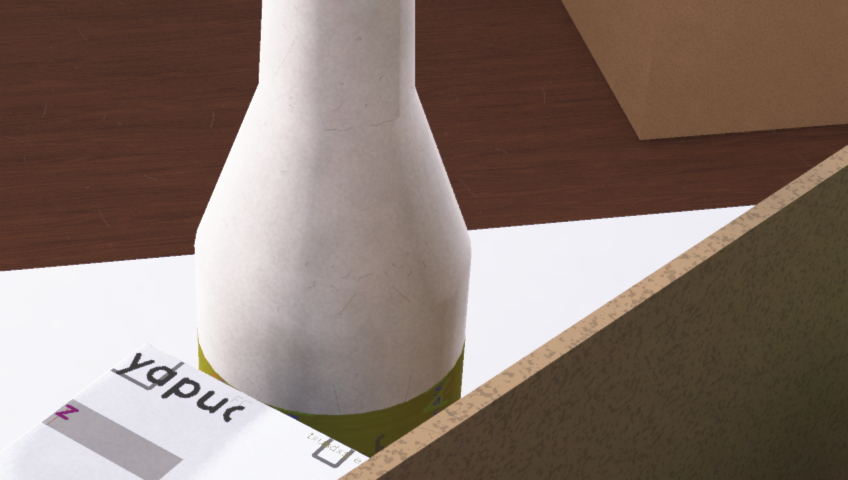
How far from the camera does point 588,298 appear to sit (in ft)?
1.969

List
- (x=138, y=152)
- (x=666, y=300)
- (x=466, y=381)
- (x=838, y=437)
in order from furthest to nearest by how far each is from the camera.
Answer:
(x=138, y=152) → (x=466, y=381) → (x=838, y=437) → (x=666, y=300)

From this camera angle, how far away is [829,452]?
1.419 ft

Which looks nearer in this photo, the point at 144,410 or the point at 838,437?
the point at 144,410

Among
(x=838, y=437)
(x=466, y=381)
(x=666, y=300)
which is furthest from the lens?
(x=466, y=381)

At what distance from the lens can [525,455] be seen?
1.036 ft

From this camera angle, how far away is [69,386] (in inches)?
21.73

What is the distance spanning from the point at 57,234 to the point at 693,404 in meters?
1.338

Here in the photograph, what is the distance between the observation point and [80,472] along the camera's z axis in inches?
13.23

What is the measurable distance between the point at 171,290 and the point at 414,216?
246mm

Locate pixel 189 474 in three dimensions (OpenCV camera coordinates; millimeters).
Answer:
(-44, 44, 337)

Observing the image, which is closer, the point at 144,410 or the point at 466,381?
the point at 144,410

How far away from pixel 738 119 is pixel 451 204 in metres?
1.483

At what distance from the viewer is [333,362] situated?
367mm

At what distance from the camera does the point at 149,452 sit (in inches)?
13.44

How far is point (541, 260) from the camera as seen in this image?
0.616 meters

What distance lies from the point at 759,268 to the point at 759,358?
0.029 m

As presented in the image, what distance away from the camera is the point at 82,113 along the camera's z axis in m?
1.807

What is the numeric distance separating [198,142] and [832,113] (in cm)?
65.2

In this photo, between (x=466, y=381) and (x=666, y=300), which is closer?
(x=666, y=300)

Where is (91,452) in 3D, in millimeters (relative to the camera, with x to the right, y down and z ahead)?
(-64, 41, 341)

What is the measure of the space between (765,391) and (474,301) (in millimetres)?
219

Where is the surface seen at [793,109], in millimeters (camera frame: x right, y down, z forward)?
(380, -134, 1827)
